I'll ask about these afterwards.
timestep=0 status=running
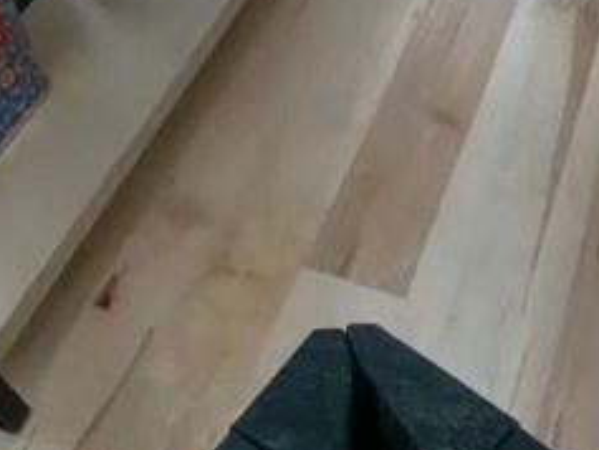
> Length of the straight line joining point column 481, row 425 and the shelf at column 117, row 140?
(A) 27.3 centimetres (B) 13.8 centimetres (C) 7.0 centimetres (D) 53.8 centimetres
A
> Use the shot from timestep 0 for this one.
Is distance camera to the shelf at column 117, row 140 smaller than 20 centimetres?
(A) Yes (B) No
B
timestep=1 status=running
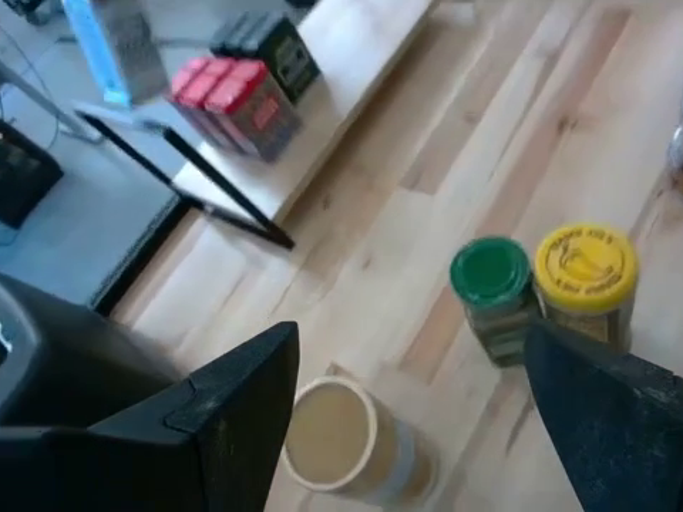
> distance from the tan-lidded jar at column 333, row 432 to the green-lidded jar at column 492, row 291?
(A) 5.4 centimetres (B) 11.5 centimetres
B
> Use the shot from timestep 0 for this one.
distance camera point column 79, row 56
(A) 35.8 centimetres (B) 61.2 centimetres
A
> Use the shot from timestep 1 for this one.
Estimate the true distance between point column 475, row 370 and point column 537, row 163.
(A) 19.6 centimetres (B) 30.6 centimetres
A
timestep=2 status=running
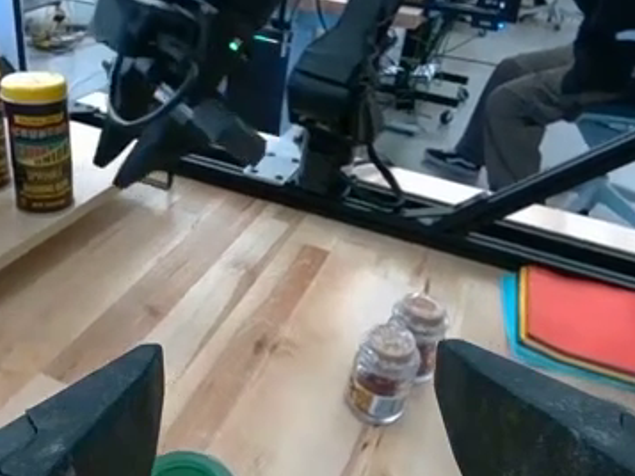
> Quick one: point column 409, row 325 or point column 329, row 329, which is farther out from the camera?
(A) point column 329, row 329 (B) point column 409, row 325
A
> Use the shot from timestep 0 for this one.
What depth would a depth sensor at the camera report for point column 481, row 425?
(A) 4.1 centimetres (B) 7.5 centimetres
B
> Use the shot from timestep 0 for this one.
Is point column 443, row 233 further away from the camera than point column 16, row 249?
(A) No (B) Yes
B
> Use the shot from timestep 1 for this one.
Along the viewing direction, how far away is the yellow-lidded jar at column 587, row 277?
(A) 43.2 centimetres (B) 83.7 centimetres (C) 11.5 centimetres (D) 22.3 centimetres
D
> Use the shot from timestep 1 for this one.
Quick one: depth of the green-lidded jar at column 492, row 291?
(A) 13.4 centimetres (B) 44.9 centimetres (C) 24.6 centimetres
C
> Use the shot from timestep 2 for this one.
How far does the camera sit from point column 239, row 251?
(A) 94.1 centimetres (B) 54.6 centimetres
B
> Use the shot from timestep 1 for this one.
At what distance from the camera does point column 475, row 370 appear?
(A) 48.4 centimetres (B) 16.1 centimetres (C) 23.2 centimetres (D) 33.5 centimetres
D
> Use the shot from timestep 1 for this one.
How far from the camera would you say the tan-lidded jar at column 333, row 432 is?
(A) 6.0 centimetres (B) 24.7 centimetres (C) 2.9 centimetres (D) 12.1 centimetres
B
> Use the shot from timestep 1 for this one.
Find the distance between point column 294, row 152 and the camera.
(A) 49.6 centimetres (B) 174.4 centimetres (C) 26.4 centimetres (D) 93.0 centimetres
A
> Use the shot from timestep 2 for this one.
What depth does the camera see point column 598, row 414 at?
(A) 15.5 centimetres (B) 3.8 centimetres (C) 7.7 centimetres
C
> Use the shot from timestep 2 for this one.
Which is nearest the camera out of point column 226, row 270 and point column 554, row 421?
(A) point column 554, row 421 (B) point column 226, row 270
A
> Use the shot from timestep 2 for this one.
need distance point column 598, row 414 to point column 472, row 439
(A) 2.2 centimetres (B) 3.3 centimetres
A
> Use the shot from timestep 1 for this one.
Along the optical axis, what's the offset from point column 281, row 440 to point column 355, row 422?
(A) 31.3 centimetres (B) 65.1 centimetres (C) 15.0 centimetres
C
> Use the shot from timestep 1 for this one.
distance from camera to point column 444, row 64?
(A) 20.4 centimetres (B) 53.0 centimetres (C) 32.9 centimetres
B
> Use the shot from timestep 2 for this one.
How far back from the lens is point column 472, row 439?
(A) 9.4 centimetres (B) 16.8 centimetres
A
